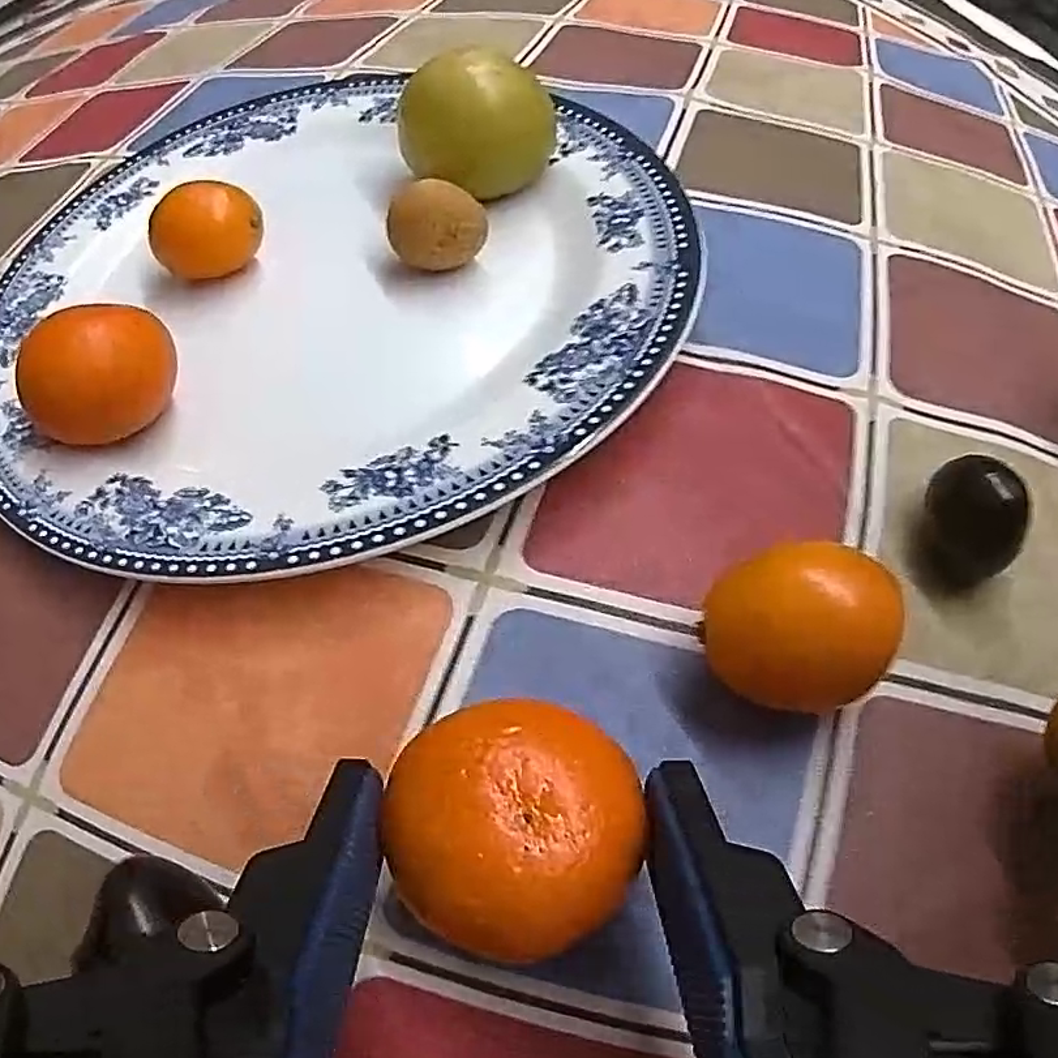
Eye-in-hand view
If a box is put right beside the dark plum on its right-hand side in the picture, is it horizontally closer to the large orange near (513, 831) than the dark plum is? No
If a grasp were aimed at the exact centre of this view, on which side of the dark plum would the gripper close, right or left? Left
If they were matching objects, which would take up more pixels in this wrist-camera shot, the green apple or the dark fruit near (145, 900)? The dark fruit
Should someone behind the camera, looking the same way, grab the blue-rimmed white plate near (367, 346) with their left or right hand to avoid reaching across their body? Left
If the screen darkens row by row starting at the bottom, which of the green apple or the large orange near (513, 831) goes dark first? The large orange
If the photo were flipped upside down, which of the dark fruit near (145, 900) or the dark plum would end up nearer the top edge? The dark fruit
